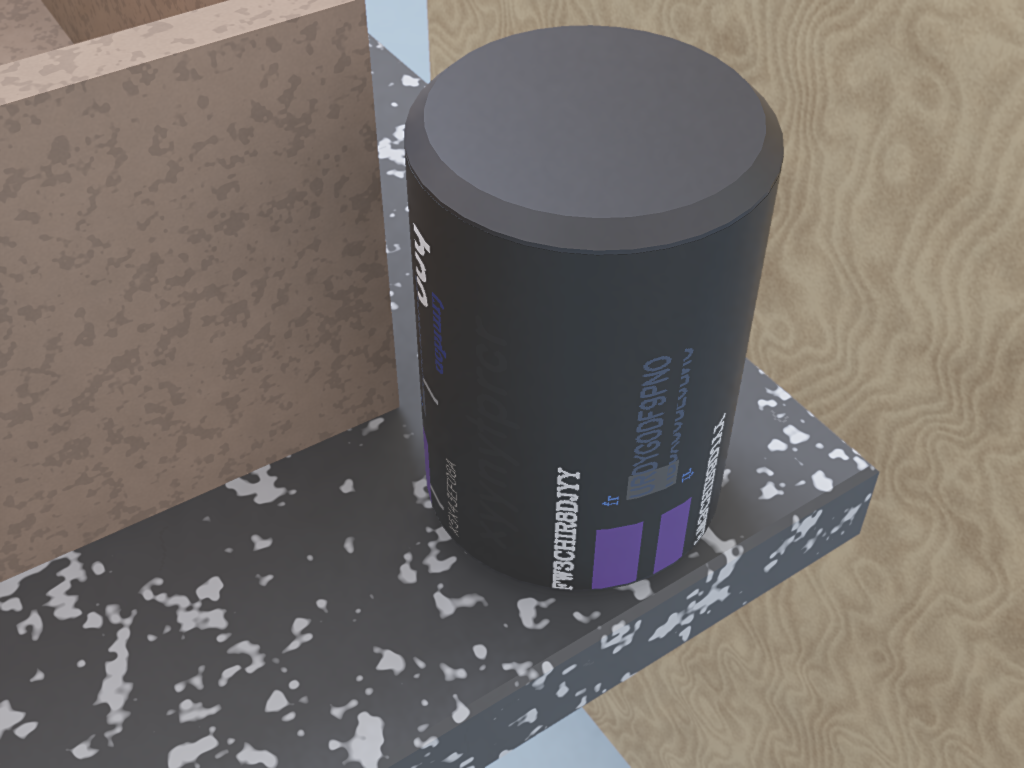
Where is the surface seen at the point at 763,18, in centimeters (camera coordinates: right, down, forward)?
(13.3, -19.4, 67.2)

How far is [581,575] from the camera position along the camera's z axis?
0.290 metres

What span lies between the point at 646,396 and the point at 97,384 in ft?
0.399

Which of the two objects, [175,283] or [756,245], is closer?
[756,245]

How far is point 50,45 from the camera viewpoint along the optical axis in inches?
18.31

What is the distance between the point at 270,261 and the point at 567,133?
82mm

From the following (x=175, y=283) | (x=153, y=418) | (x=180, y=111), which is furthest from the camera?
(x=153, y=418)

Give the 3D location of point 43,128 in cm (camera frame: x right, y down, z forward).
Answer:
(-8.7, -4.7, 23.5)

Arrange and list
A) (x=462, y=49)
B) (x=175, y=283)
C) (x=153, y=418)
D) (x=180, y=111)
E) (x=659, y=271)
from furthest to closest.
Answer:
(x=462, y=49), (x=153, y=418), (x=175, y=283), (x=180, y=111), (x=659, y=271)

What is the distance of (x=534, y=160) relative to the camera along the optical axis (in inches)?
9.21

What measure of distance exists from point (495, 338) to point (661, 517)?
65 mm

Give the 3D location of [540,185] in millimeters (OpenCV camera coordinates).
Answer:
(5, -36, 229)

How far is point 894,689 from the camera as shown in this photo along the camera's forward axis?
0.825 m

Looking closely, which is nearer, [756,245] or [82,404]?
[756,245]

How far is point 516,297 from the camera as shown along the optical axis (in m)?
0.234

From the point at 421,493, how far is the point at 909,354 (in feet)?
1.427

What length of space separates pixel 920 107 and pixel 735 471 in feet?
1.141

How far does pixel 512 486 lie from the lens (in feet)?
0.895

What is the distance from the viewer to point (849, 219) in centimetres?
67.9

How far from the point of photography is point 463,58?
0.849 ft

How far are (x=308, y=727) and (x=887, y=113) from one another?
1.534 ft

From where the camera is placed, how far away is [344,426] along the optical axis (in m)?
0.334
